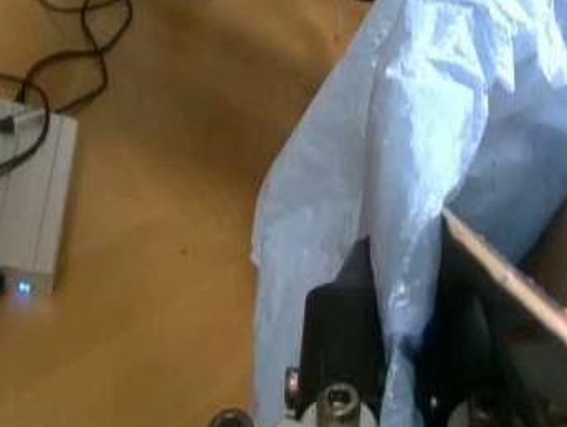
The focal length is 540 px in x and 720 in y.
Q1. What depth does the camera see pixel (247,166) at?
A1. 1151 mm

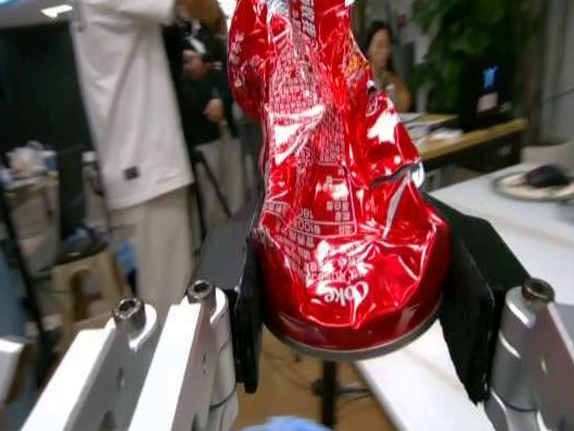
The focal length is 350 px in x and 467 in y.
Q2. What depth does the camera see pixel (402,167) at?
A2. 109 mm

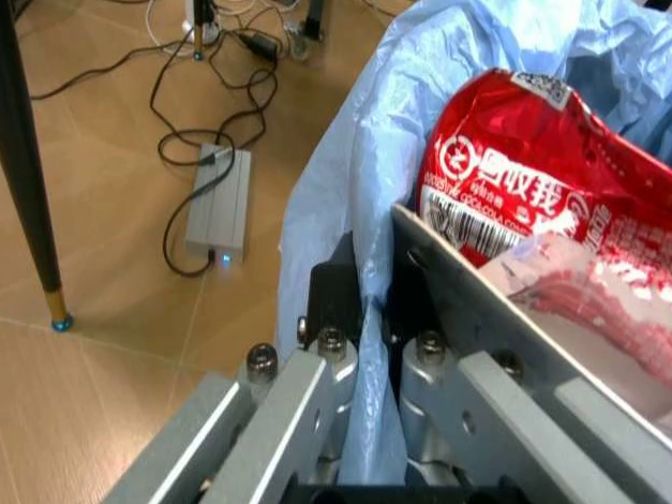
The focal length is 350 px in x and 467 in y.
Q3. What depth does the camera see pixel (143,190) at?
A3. 860 mm

